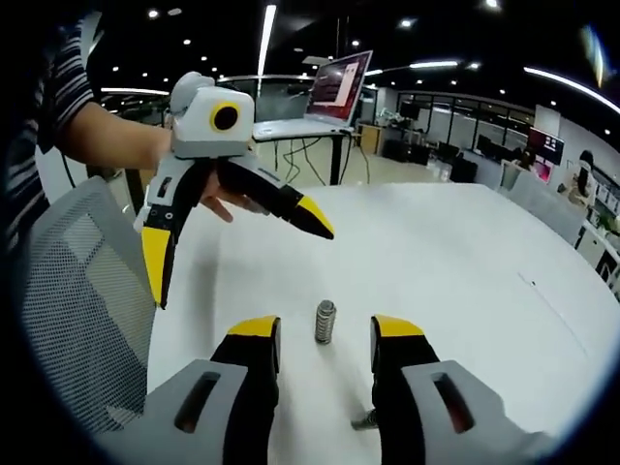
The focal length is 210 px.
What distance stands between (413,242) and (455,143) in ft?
16.873

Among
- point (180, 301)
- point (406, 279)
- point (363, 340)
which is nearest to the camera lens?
point (363, 340)

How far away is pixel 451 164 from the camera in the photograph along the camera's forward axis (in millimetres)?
3752

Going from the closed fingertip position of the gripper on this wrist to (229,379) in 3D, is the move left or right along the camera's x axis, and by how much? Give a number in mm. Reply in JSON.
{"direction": "left", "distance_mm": 35}

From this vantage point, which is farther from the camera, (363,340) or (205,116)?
(363,340)

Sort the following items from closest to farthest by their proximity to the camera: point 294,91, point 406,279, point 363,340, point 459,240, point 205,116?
1. point 205,116
2. point 363,340
3. point 406,279
4. point 459,240
5. point 294,91

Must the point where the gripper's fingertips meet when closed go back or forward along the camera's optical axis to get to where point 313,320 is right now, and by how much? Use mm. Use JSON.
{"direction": "forward", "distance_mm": 75}

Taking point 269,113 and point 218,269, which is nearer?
point 218,269

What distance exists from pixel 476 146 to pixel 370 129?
2.575 meters

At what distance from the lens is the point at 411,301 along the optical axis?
0.220 meters

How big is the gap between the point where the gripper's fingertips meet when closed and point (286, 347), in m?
0.074

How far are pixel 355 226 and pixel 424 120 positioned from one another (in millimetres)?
5676

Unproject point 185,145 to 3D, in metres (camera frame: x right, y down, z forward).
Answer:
(-0.111, -0.071, 0.136)

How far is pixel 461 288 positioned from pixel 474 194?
1.964 feet

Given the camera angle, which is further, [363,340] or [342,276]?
[342,276]

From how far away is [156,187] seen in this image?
12.0 cm

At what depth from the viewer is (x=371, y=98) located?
4.773 metres

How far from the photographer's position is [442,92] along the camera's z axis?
3.674 meters

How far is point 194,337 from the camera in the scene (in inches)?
6.40

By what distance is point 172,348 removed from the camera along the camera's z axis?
0.145 meters

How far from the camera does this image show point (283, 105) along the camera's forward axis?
14.637 feet

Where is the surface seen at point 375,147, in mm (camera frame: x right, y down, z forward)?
(1342, -1928, 4387)

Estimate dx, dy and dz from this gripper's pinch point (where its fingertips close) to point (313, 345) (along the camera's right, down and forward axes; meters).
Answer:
(-0.008, 0.048, 0.049)

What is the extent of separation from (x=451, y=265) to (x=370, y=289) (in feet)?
0.510

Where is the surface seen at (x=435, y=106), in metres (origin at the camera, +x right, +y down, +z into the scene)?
(3.063, -3.239, 3.974)

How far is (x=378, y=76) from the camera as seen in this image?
4.446 meters

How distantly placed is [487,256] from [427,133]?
17.963ft
